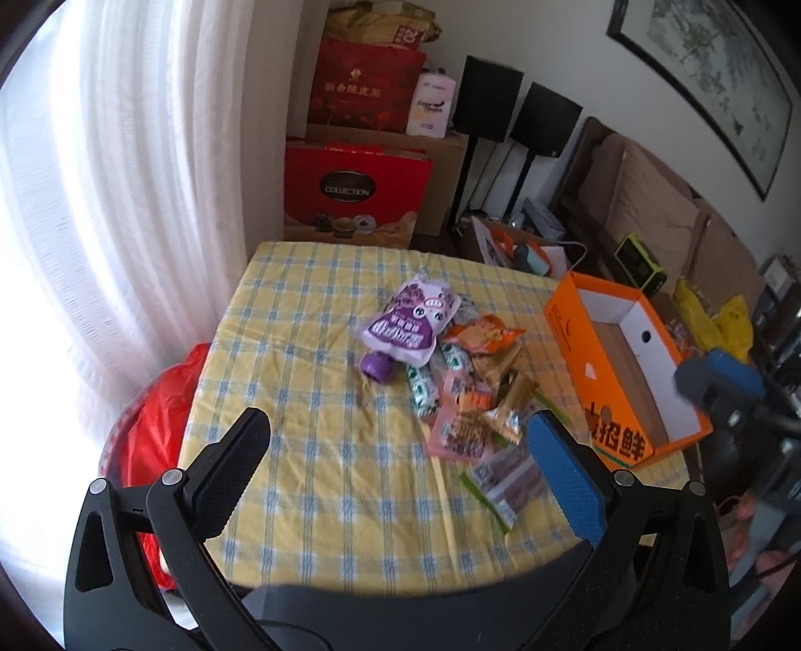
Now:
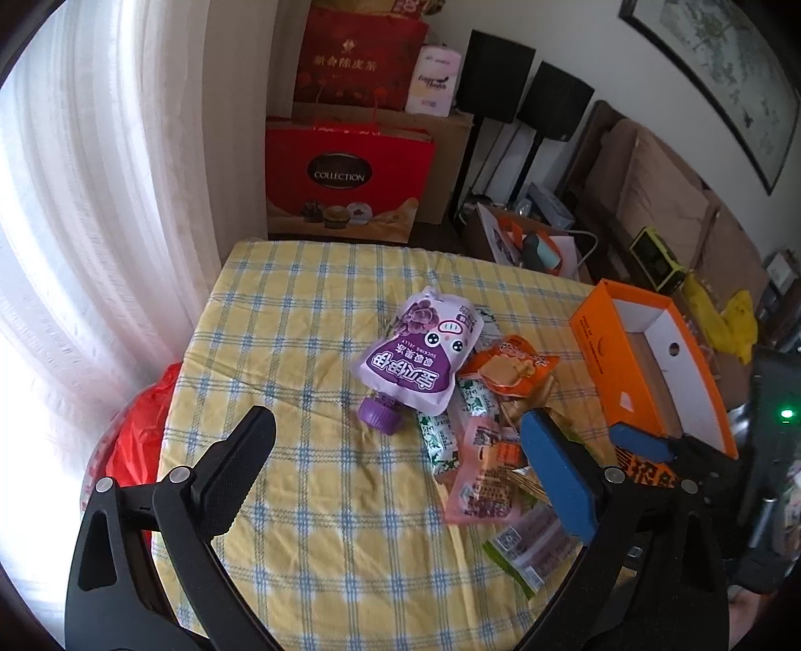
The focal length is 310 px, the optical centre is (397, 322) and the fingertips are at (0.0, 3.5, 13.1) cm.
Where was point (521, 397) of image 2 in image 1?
[489, 354]
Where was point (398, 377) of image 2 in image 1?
[392, 339]
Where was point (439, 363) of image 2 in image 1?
[424, 329]
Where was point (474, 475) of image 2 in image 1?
[452, 416]
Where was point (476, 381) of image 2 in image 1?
[454, 345]
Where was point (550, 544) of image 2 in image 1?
[520, 480]
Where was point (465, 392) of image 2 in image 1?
[445, 354]
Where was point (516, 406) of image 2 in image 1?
[485, 362]
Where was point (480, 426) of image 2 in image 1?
[456, 377]
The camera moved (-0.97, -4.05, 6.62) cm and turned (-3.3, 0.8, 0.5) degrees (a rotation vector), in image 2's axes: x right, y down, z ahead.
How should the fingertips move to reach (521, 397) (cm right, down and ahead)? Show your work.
Match in image 1: (489, 354)
Lens distortion: too large to triangulate
Depth by eye ≈ 20.7 cm
Right of the camera ≈ 9.0 cm
Down from the camera ≈ 5.4 cm
Offset = (right, down, depth) − fingertips = (9.0, 5.4, 20.7) − (0.0, 3.5, 13.1) = (9.0, 1.9, 7.6) cm
If I closed now, would that point be between the fingertips? no
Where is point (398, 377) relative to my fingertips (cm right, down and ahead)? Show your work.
Match in image 1: (392, 339)
Lens distortion: small
With the camera's turn undone = (392, 339) rotated by (3.3, -0.8, -0.5) degrees = (388, 321)
Parallax in y = 321 − 377 = -56 px
Pixels from centre = 321 − 322 = -1 px
Depth = (focal length × move down − pixels from centre × move ahead) ÷ parallax = (310 × (-4.05) − (-1) × 6.62) ÷ (-56) = (-1255.5 − (-6.62)) ÷ (-56) = -1248.88 ÷ (-56) = 22.3 cm
Right of the camera = (x − centre x) × depth ÷ focal length = (398 − 397) × 22.3 ÷ 310 = 0.1 cm
Down from the camera = (y − centre y) × depth ÷ focal length = (377 − 322) × 22.3 ÷ 310 = 4.0 cm
Offset = (right, down, depth) − fingertips = (0.1, 4.0, 22.3) − (0.0, 3.5, 13.1) = (0.1, 0.5, 9.2) cm
If I closed now, would that point be between the fingertips? no
